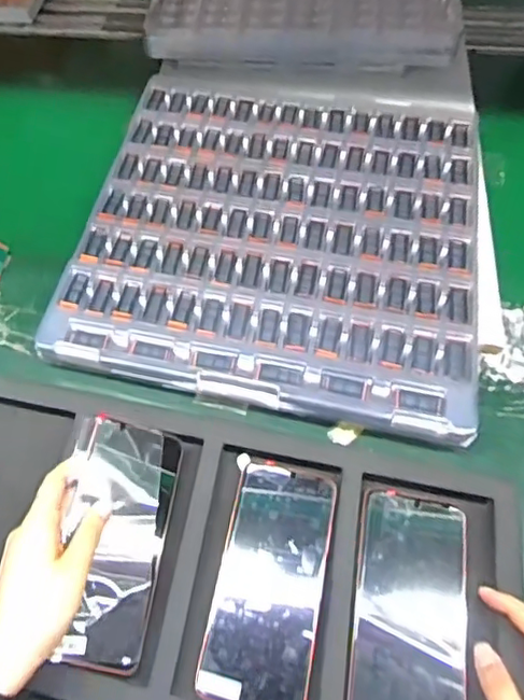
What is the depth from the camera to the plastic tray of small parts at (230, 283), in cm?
66.3
